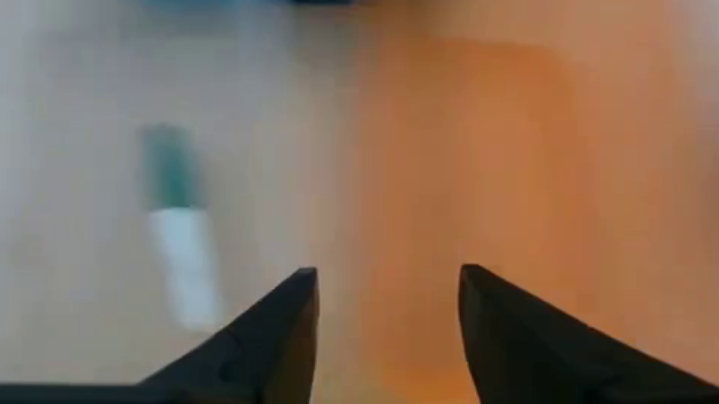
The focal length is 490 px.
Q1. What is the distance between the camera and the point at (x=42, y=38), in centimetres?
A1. 22.2 cm.

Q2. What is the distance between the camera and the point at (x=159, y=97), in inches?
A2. 8.7 in.

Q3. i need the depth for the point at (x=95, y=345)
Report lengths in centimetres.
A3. 18.8 cm.

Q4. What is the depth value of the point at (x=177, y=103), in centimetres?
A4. 22.2 cm.

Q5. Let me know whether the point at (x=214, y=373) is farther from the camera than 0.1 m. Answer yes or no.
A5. No.

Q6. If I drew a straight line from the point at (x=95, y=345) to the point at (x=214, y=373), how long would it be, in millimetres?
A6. 159 mm.

